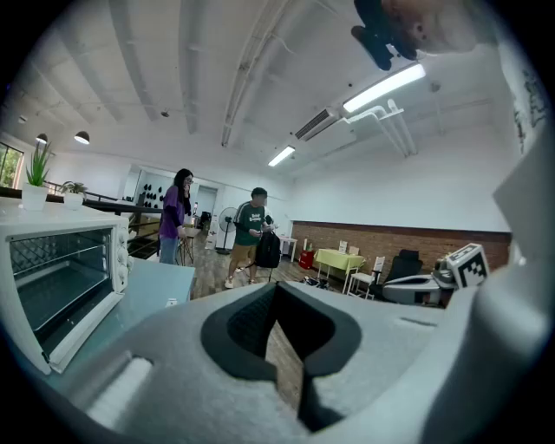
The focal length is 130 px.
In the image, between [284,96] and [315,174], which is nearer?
[284,96]

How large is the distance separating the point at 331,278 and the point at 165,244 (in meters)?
3.277

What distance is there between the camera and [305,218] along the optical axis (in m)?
4.217

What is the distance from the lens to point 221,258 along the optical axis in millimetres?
3140

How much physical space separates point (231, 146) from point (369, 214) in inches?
169.38

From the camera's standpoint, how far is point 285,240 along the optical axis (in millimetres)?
4096

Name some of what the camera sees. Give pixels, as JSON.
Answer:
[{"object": "toaster oven", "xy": [56, 277]}]

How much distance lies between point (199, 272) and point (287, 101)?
355.9 cm

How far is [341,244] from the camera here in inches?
118.15

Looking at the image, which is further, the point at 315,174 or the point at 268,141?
the point at 315,174

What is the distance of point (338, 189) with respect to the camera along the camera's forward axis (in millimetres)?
3245

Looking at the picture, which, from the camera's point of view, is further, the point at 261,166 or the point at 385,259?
the point at 261,166

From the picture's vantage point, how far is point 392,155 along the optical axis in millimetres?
2042

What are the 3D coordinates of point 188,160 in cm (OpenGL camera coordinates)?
(-272.2, 176.1, -340.8)

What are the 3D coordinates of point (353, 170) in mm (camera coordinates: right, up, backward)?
(1922, 1188, -2898)

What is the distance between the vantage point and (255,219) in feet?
6.030

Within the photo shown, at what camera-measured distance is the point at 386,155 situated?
216.6 cm

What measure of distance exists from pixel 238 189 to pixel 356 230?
3.664 m
